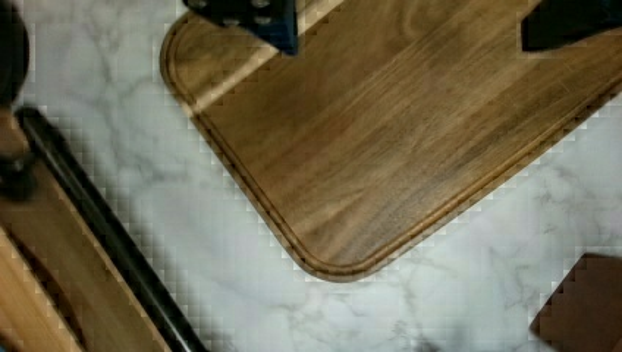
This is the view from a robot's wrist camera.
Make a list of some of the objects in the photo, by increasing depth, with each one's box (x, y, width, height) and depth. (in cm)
1. dark brown wooden block: [531, 254, 91, 98]; 35.2 cm
2. wooden drawer: [0, 110, 204, 242]; 36.6 cm
3. wooden cutting board: [161, 0, 461, 282]; 41.8 cm

